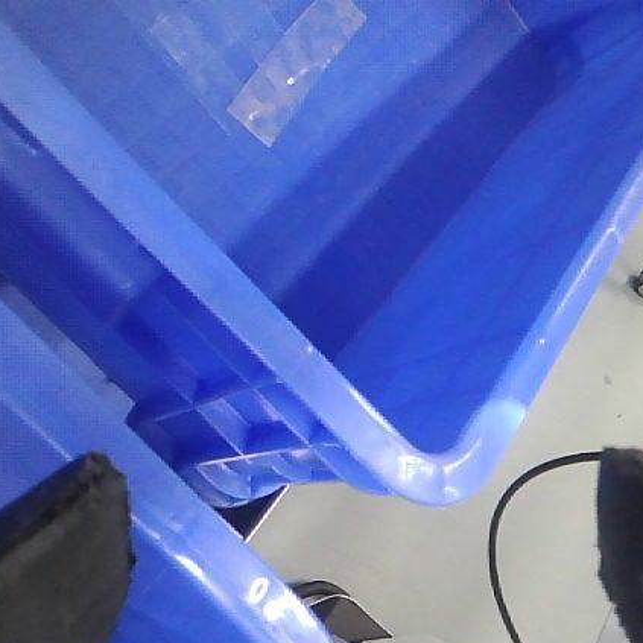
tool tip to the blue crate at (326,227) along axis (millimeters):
317
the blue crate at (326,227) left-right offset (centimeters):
1.4 left
